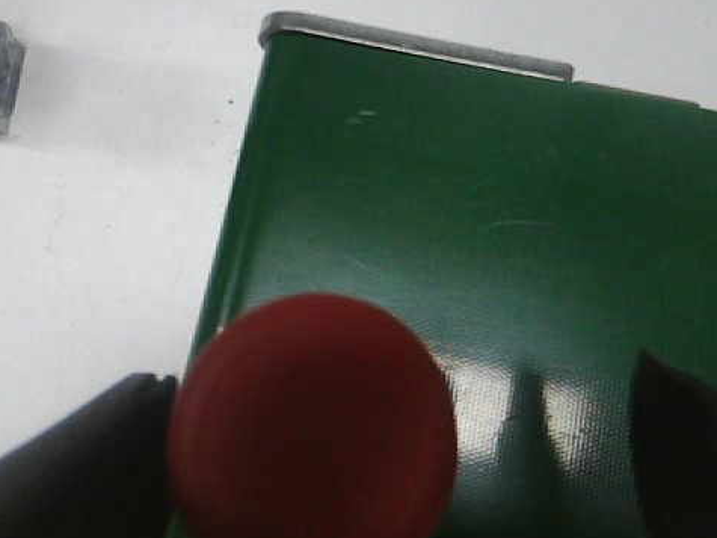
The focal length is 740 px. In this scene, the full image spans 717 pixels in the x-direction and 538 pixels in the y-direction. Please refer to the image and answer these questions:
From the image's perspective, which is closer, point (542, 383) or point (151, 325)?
point (542, 383)

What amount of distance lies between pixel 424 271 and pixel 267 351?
85 millimetres

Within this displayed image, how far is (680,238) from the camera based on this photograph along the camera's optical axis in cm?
17.5

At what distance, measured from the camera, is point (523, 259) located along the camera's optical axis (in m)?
0.176

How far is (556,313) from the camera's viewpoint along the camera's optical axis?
0.174 meters

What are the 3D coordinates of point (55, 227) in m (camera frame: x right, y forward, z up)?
(-0.100, 0.252, 0.014)

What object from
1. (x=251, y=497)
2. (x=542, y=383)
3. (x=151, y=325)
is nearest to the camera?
(x=251, y=497)

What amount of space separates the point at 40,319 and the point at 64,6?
110 millimetres

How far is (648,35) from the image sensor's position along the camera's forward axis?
0.257m

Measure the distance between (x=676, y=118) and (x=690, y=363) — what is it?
0.060m

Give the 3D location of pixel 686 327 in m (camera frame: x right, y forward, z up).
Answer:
(0.078, 0.172, -0.014)

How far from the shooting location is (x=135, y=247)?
0.821ft

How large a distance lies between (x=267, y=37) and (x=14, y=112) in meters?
0.116

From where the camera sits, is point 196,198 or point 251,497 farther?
point 196,198

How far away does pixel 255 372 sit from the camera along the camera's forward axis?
9.6 centimetres

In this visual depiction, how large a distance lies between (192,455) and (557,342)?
103 mm

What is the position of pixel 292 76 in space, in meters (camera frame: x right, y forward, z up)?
(-0.016, 0.185, 0.048)

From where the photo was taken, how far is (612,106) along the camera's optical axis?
7.12 inches

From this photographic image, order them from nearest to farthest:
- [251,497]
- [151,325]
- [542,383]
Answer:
1. [251,497]
2. [542,383]
3. [151,325]

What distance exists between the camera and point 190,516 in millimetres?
95

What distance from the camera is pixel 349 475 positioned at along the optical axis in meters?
0.094

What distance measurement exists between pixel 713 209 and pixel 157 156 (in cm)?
17.5

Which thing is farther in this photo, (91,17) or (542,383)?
(91,17)
